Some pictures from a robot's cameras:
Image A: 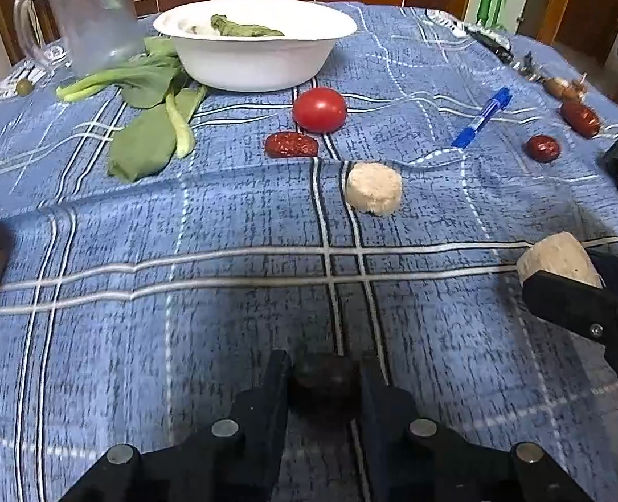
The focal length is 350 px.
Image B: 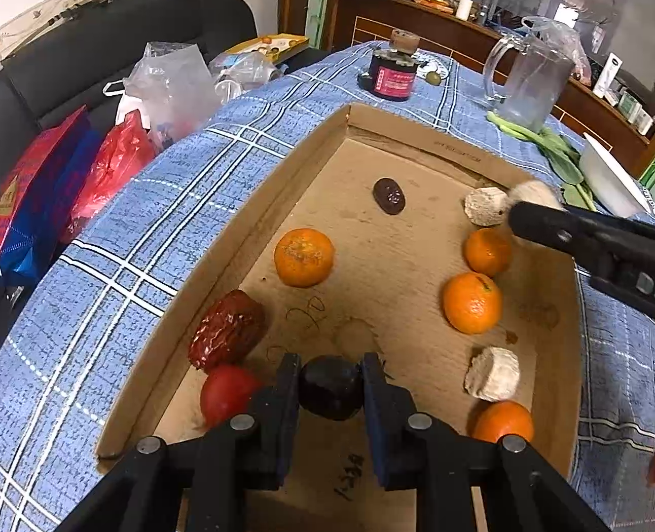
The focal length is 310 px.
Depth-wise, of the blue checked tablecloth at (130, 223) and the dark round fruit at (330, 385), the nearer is the dark round fruit.
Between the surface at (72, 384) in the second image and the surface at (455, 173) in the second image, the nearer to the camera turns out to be the surface at (72, 384) in the second image.
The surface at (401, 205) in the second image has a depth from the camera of 8.3 inches.
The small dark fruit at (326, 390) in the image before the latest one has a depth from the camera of 4.1 inches.
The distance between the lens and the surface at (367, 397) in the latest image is 3.8 inches.
